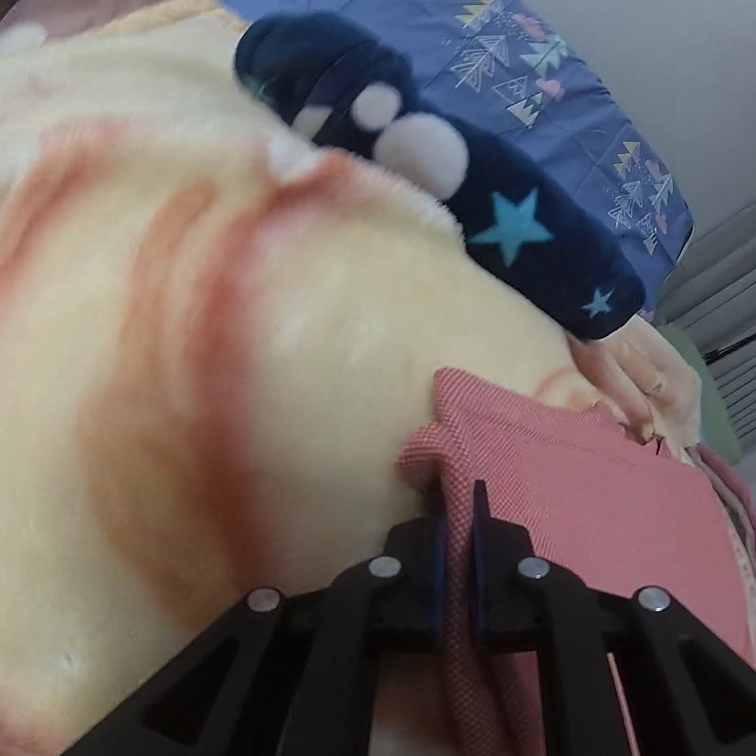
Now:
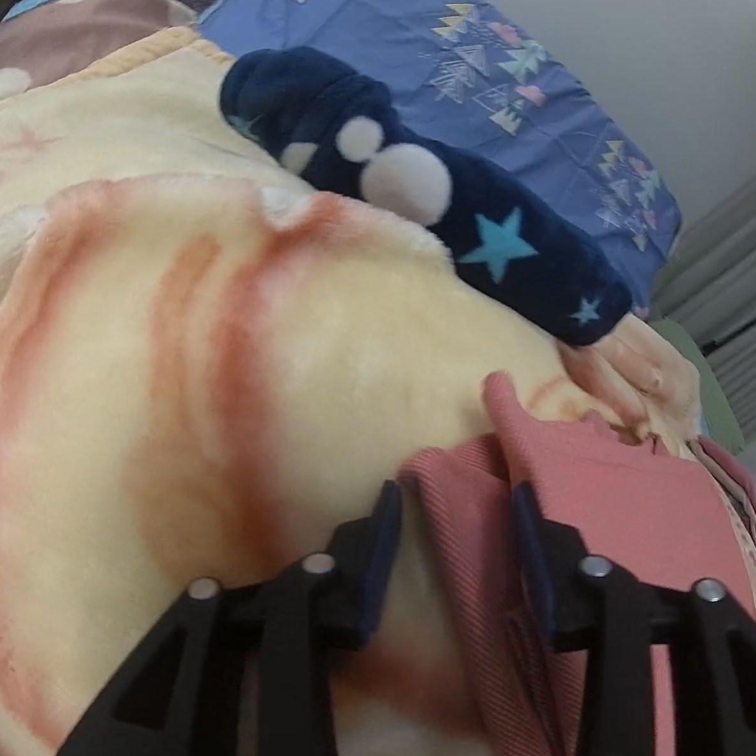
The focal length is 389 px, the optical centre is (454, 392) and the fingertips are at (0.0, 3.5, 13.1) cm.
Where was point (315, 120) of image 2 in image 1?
[331, 84]
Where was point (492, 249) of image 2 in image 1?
[506, 230]
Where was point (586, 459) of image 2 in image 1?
[595, 454]
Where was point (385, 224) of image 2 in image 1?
[397, 191]
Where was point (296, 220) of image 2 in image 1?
[303, 175]
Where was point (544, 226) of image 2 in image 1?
[561, 211]
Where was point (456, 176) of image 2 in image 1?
[474, 150]
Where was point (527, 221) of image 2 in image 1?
[544, 204]
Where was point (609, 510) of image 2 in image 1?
[607, 507]
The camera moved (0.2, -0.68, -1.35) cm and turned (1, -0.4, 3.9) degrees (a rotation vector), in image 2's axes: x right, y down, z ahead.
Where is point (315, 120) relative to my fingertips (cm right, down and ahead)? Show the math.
Match in image 1: (331, 84)
Lens distortion: too large to triangulate
Depth by eye ≈ 19.0 cm
Right of the camera ≈ -8.8 cm
Down from the camera ≈ -17.2 cm
From the fingertips = (right, down, depth) − fingertips = (-8.8, -17.2, 19.0) − (0.0, 3.5, 13.1) = (-8.8, -20.7, 5.9) cm
Is that point where the fingertips would close? no
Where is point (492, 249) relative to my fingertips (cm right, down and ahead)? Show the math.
Match in image 1: (506, 230)
Lens distortion: too large to triangulate
Depth by eye ≈ 26.2 cm
Right of the camera ≈ 2.7 cm
Down from the camera ≈ -10.1 cm
From the fingertips = (right, down, depth) − fingertips = (2.7, -10.1, 26.2) − (0.0, 3.5, 13.1) = (2.7, -13.6, 13.1) cm
Is that point where the fingertips would close? no
